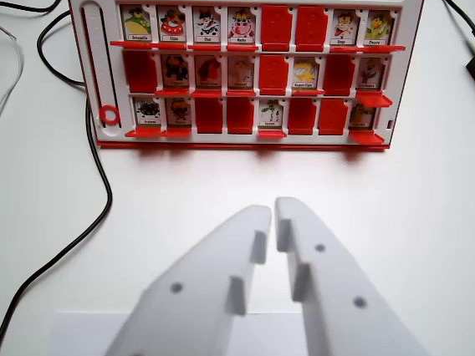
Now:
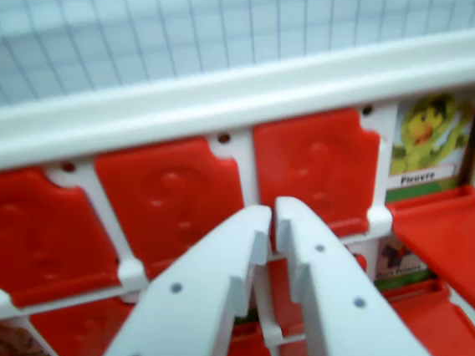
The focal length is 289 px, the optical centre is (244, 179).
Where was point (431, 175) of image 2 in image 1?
[378, 42]
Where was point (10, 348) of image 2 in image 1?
[238, 77]
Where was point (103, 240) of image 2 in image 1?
[290, 33]
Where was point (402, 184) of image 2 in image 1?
[369, 42]
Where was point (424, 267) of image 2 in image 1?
[374, 84]
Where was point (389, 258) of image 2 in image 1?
[363, 76]
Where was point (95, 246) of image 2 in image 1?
[288, 34]
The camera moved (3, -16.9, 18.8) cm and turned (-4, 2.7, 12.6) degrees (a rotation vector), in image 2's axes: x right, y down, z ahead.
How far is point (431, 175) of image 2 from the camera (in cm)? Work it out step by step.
Match in image 1: (378, 42)
Lens distortion: small
With the camera's turn undone = (378, 42) rotated by (4, -2.7, -12.6) degrees = (331, -6)
Parallax in y = -6 - 175 = -181 px
Pixels from centre = -6 - 179 = -185 px
Depth = (focal length * move down - pixels from centre * move ahead) / parallax = (289 * (-16.9) - (-185) * 18.8) / (-181) = (-4884.1 - (-3478)) / (-181) = -1406.1 / (-181) = 7.8 cm
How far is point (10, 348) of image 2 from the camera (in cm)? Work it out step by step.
Match in image 1: (238, 77)
Lens distortion: small
With the camera's turn undone = (238, 77) rotated by (4, -2.7, -12.6) degrees = (199, 59)
Parallax in y = 59 - 348 = -289 px
Pixels from centre = 59 - 179 = -120 px
Depth = (focal length * move down - pixels from centre * move ahead) / parallax = (289 * (-16.9) - (-120) * 18.8) / (-289) = (-4884.1 - (-2256)) / (-289) = -2628.1 / (-289) = 9.1 cm
